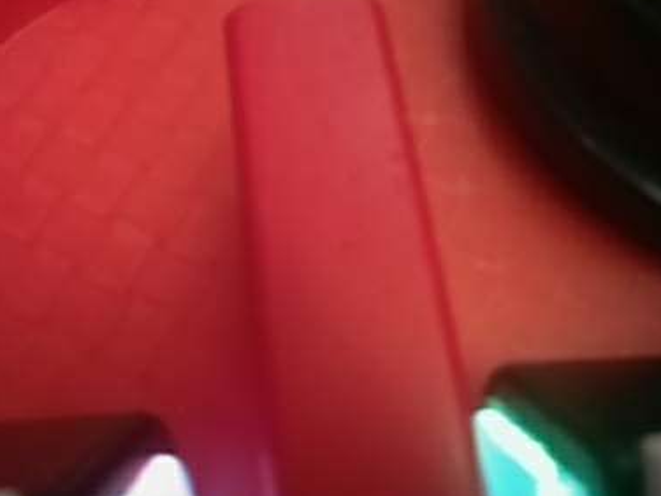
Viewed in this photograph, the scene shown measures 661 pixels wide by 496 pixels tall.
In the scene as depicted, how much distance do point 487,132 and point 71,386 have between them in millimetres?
63

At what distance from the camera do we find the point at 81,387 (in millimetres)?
72

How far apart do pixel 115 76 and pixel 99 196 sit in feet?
0.065

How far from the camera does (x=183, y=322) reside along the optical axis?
2.91 inches

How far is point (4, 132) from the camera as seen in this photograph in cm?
8.6

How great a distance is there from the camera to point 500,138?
0.252ft

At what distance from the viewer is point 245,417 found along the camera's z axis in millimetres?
69

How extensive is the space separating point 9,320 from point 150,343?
0.066ft

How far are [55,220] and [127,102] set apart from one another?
0.067 feet

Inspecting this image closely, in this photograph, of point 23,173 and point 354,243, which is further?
point 23,173

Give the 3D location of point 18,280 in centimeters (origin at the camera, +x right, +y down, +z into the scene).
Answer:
(-4.3, 0.4, 7.8)

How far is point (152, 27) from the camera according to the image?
0.295ft

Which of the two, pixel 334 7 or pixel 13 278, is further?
pixel 13 278

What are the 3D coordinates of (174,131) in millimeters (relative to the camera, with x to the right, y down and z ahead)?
(-22, -17, 83)

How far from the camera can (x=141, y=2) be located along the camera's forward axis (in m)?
0.092

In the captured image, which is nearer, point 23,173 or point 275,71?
point 275,71

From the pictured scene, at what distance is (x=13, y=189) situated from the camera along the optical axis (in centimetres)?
8.2

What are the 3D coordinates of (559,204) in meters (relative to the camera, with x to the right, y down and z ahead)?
(0.029, -0.005, 0.073)

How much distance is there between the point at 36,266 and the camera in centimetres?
7.8

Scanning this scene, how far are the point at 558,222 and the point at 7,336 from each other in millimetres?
73

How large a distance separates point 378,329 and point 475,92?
0.045m
